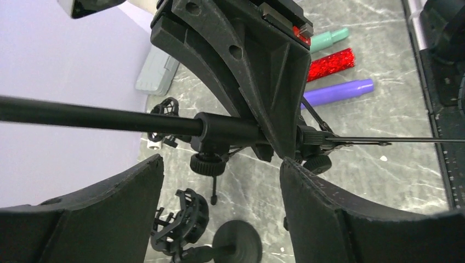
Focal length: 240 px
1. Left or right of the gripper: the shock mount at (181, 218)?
I'm going with left.
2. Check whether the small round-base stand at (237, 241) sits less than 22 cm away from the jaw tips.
No.
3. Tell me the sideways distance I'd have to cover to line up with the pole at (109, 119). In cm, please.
Something like 4.8 cm to the left.
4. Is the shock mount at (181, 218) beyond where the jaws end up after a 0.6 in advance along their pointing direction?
Yes.
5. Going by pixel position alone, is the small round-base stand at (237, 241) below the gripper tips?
Yes.
